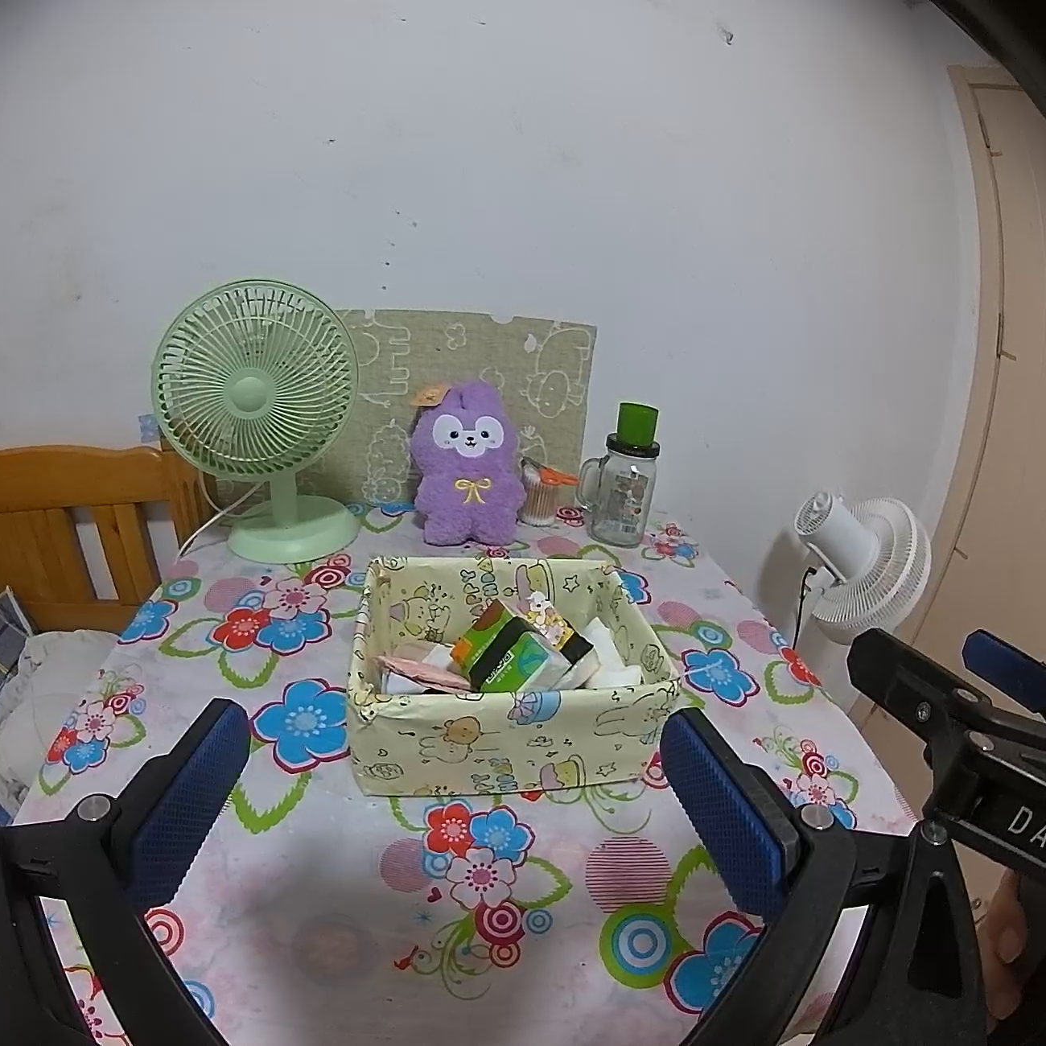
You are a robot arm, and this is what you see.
[request] Seen from the camera, is the motion right or left when the hand shifts sideways from where the fluffy purple plush toy is to where the round mint-green desk fan is?
Options: right | left
[reply] left
[request] If the round mint-green desk fan were shoved to the left across the picture, would it head toward the edge or the middle?
Options: the edge | the middle
[reply] the edge
